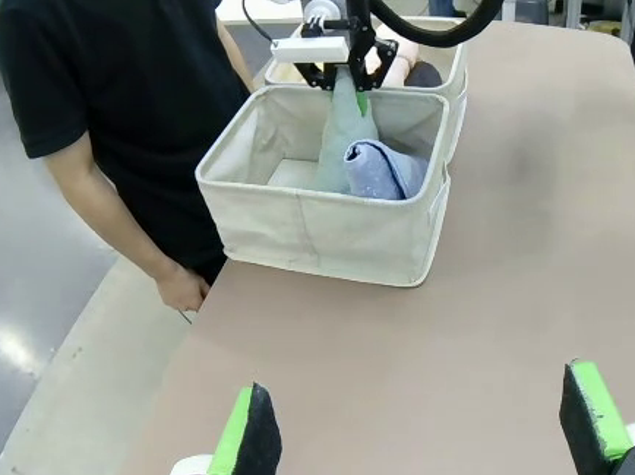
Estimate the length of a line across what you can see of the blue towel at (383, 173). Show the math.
True size ≈ 5.6 cm
Endpoints: (378, 198), (389, 148)
Apparent size = √((389 − 378)² + (198 − 148)²) = 51 px
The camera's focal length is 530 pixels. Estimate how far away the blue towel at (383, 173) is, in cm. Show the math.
Depth = focal length × true size ÷ apparent size = 530 × 5.6 ÷ 51 = 58.2 cm
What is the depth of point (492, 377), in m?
0.55
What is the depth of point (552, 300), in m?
0.61
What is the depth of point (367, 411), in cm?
54.2
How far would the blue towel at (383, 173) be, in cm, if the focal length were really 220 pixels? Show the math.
Depth = focal length × true size ÷ apparent size = 220 × 5.6 ÷ 51 = 24.2 cm
